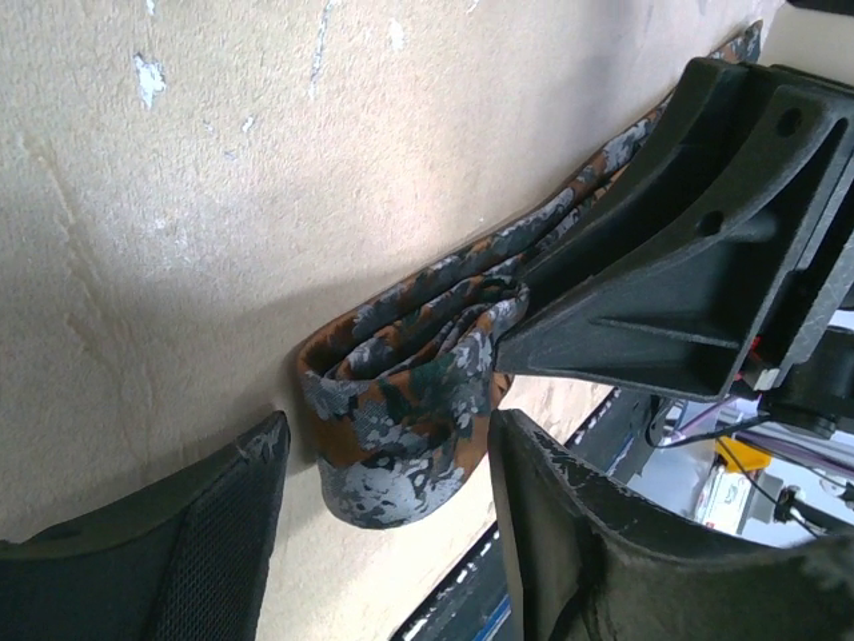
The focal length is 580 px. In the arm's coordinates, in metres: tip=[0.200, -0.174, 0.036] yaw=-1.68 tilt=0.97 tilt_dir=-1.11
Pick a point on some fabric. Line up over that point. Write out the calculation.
Fabric: pixel (403, 386)
Going straight down, the gripper lands at: (400, 423)
Error right in the picture: about 0.001 m
Error up in the picture: about 0.011 m
Picture right, in the arm's axes = (cos(yaw), sin(yaw)) = (cos(-1.68), sin(-1.68)) = (-0.109, -0.994)
Picture up, in the arm's axes = (-sin(yaw), cos(yaw)) = (0.994, -0.109)
Move = error right * picture right + error up * picture up = 0.001 * (-0.109, -0.994) + 0.011 * (0.994, -0.109) = (0.011, -0.002) m
Target = tip + move = (0.200, -0.174) + (0.011, -0.002) = (0.211, -0.176) m
Distance to move = sqrt(0.011^2 + (-0.002)^2) = 0.011 m
Lined up before moving (within 0.02 m)? 0.011 < 0.02, so yes
